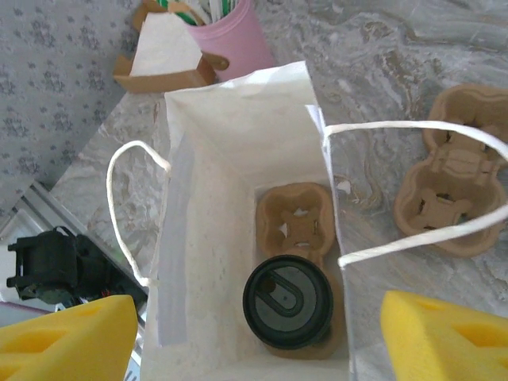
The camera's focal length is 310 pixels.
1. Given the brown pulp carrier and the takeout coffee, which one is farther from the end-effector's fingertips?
brown pulp carrier
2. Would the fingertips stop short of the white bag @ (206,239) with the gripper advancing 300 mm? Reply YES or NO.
NO
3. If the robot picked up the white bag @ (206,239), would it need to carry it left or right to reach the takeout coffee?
right
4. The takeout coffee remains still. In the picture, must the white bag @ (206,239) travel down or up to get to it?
down
